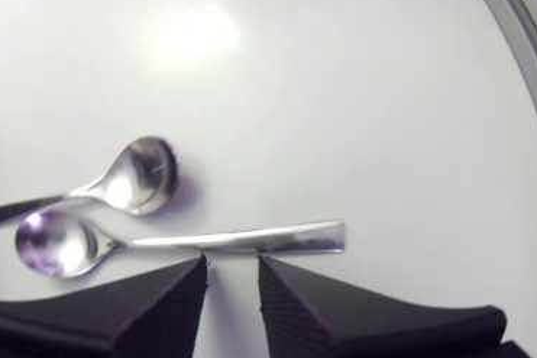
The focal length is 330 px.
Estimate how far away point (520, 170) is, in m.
0.101
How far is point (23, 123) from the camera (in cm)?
13.3
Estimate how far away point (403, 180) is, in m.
0.108
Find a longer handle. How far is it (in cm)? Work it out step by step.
Position in the image: (317, 235)
Endpoints: (138, 239), (345, 236)
Apparent size = sqrt((345 - 138)**2 + (239 - 236)**2) = 207 px
Real size ~ 7.5 cm
Distance = focal length * real size / apparent size = 330 * 7.5 / 207 = 12.0 cm
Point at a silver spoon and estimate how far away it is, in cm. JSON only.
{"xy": [64, 245], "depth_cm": 11.7}
